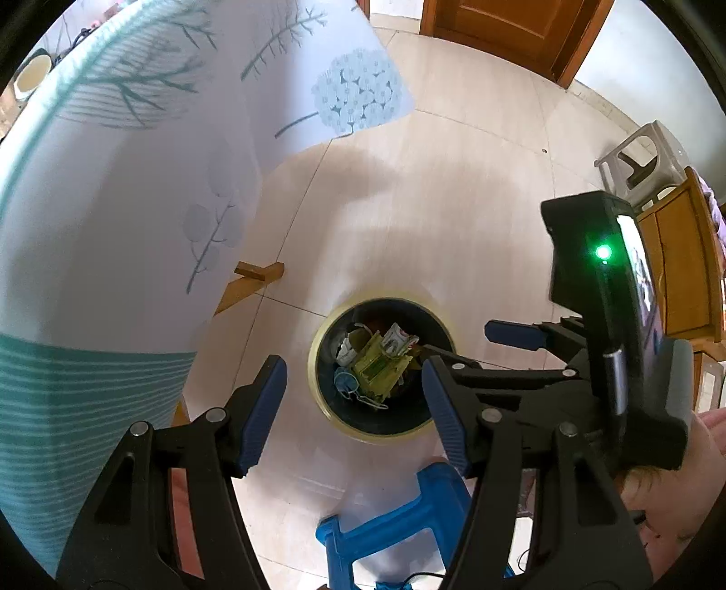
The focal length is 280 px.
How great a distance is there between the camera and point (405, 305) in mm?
488

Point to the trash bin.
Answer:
[323, 358]

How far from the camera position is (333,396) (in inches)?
18.94

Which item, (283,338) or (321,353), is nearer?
(321,353)

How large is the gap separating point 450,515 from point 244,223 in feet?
1.998

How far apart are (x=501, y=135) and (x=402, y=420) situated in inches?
39.00

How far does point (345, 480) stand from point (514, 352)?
563 mm

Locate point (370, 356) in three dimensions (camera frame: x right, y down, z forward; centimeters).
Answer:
(2.6, 13.9, 54.5)

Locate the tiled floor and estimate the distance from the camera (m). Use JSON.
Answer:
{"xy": [453, 191], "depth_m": 0.770}

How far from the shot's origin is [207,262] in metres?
0.150

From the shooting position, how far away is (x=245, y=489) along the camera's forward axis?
57.9 cm

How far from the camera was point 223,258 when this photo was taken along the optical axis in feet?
0.559

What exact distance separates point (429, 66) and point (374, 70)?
3.750 feet

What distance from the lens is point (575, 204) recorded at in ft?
0.253

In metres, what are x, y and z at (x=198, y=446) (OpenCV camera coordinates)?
(-0.048, 0.048, 0.064)

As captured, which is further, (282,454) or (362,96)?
(282,454)

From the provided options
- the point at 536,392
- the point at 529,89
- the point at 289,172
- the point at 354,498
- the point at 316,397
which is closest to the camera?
the point at 536,392

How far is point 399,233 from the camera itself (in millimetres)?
740

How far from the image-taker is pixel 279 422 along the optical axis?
24.87 inches
